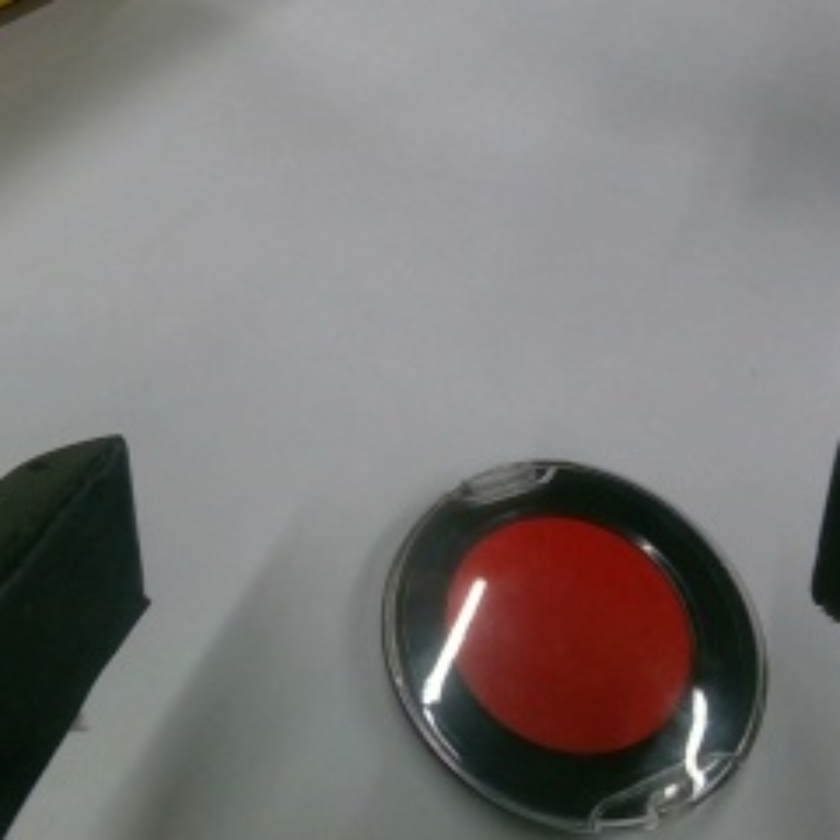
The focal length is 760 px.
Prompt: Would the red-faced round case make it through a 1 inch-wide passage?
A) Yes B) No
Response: B

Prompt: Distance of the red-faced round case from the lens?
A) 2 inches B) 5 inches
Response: B

